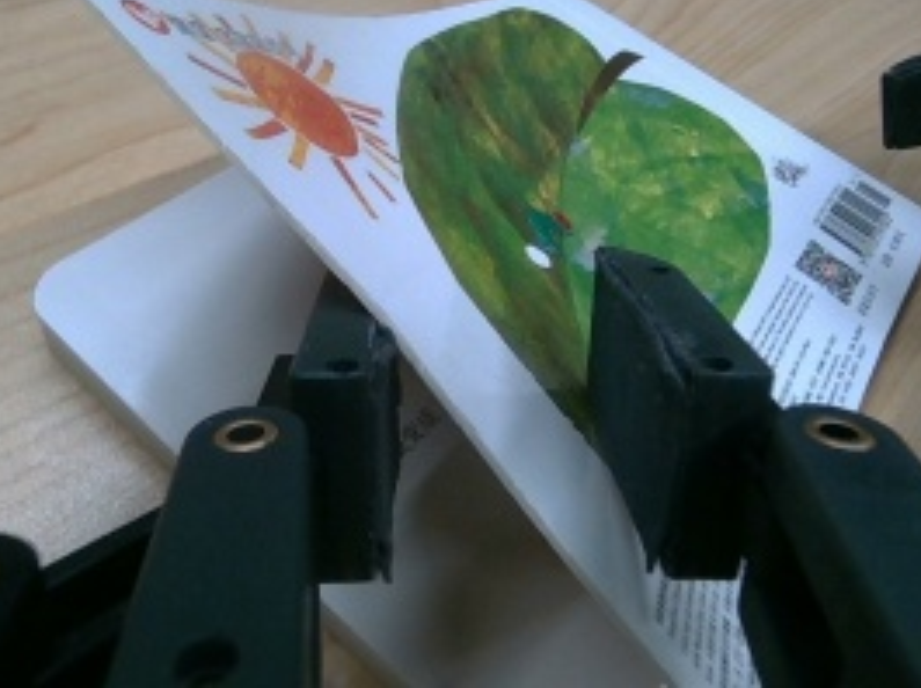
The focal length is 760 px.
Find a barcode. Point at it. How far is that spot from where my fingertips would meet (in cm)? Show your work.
Where the fingertips would meet: at (485, 321), depth ≈ 11.4 cm
Barcode: at (853, 217), depth ≈ 19.6 cm
Forward = object depth − fingertip depth = 19.6 − 11.4 = 8.2 cm
Right of the fingertips ≈ 10.3 cm
Down from the fingertips ≈ -2.2 cm
Distance = √(forward² + right² + down²) = √(8.2² + 10.3² + (-2.2)²) = 13.3 cm
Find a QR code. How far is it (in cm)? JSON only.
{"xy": [828, 269], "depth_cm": 18.2}
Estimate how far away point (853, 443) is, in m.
0.067
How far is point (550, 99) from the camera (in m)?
0.184
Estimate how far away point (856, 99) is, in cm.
26.4
